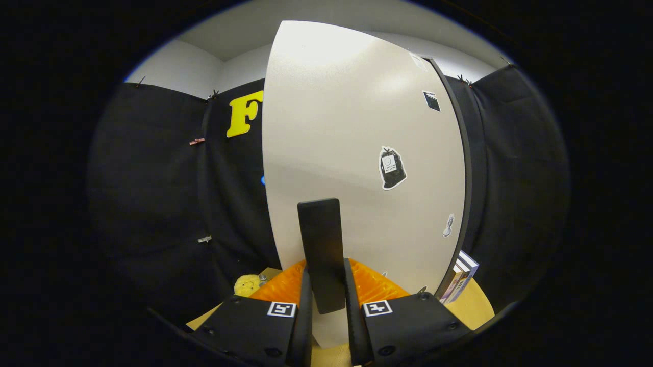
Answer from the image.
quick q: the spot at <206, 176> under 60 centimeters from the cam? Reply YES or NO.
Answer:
NO
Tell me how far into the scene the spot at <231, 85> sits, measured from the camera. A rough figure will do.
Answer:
Roughly 79 centimeters.
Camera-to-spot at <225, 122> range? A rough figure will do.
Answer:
78 centimeters or so.
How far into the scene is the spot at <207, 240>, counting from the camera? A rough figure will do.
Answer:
Depth: 73 centimeters.
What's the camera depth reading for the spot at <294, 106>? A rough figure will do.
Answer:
Approximately 14 centimeters.
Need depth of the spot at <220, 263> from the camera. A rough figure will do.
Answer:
Looks like 76 centimeters.
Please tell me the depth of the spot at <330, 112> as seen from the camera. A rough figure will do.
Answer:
Looks like 14 centimeters.
